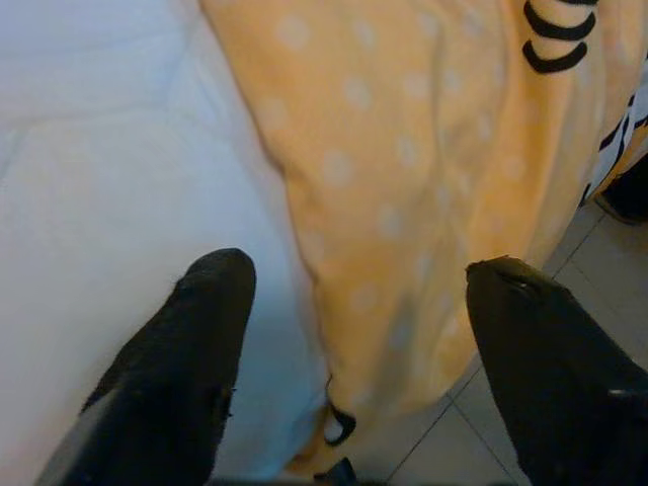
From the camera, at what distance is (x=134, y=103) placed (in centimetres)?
11.2

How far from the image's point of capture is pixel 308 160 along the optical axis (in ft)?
0.408

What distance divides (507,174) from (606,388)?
12.3cm

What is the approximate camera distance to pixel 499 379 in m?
0.087

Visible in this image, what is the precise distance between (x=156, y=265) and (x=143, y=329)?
0.036 metres

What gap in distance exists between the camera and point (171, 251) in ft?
0.349

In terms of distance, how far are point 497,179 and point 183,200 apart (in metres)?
0.123

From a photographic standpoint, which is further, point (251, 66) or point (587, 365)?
point (251, 66)

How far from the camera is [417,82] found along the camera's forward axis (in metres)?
0.143

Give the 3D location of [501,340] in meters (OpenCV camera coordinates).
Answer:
(0.036, 0.020, 0.086)

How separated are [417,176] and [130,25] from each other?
3.84 inches

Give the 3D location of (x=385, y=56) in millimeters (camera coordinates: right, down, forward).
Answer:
(19, -63, 139)

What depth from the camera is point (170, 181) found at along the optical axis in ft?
0.362

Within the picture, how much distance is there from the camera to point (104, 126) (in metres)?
0.108

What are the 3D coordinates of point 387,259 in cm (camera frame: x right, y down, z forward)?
(1.9, 0.5, 13.3)

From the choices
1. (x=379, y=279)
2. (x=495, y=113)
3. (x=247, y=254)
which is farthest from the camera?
(x=495, y=113)

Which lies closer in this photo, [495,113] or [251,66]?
[251,66]

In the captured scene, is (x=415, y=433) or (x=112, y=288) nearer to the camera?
(x=112, y=288)

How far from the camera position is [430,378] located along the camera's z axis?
16.5 centimetres

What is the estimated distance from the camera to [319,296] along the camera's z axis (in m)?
0.129

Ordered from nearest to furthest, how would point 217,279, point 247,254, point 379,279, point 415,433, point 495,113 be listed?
point 217,279 < point 247,254 < point 379,279 < point 495,113 < point 415,433

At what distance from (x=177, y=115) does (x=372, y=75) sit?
6.3cm

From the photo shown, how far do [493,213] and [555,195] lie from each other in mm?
37
